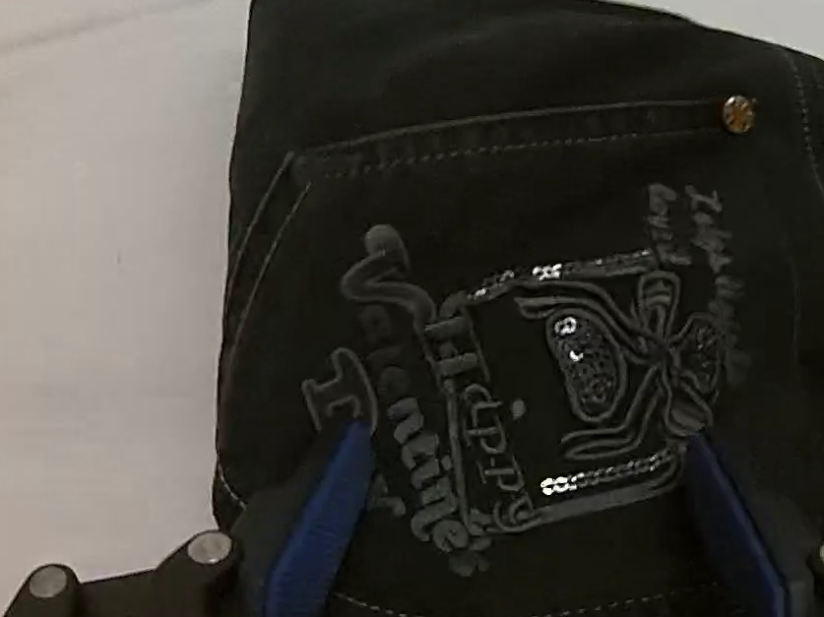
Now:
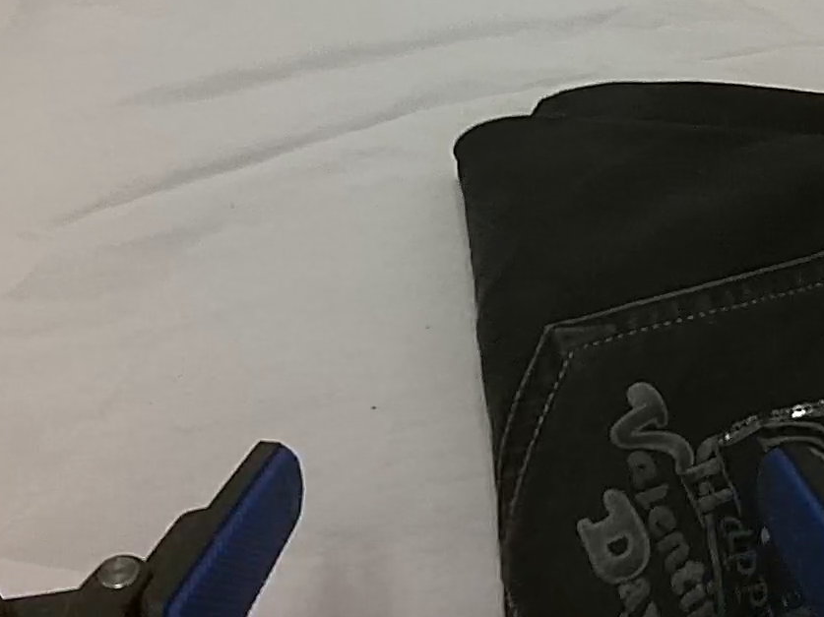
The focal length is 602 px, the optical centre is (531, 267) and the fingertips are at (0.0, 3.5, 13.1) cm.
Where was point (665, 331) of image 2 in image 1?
[421, 168]
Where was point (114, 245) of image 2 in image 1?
out of view
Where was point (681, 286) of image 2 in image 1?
[447, 118]
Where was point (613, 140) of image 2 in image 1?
out of view
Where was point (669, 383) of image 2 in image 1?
[417, 229]
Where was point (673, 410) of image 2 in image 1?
[416, 259]
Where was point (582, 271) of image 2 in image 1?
[344, 103]
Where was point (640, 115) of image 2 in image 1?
out of view
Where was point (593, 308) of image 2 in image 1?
[341, 136]
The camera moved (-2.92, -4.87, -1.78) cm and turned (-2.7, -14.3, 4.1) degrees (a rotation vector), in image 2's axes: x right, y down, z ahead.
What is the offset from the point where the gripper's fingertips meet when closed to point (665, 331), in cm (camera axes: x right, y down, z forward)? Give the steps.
In image 1: (421, 168)
Lens distortion: small
Corrected for the turn = (421, 168) rotated by (2.7, 14.3, -4.1) degrees = (564, 143)
Disparity in y = 143 − 331 = -188 px
Pixels from centre = 143 − 267 = -124 px
Depth = (focal length × move down − pixels from centre × move ahead) ÷ disparity = (602 × (-4.87) − (-124) × (-1.78)) ÷ (-188) = (-2931.74 − 220.72) ÷ (-188) = -3152.46 ÷ (-188) = 16.8 cm
Right of the camera = (x − centre x) × depth ÷ focal length = (665 − 531) × 16.8 ÷ 602 = 3.7 cm
Down from the camera = (y − centre y) × depth ÷ focal length = (331 − 267) × 16.8 ÷ 602 = 1.8 cm
Offset = (right, down, depth) − fingertips = (3.7, 1.8, 16.8) − (0.0, 3.5, 13.1) = (3.7, -1.7, 3.7) cm
Between the fingers? no
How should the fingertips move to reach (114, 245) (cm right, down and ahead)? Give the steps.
In image 1: out of view, so can't triangulate
Estimated depth ≈ 21.9 cm
Right of the camera ≈ -18.4 cm
Down from the camera ≈ -1.0 cm
Offset = (right, down, depth) − fingertips = (-18.4, -1.0, 21.9) − (0.0, 3.5, 13.1) = (-18.4, -4.5, 8.8) cm
Between the fingers? no
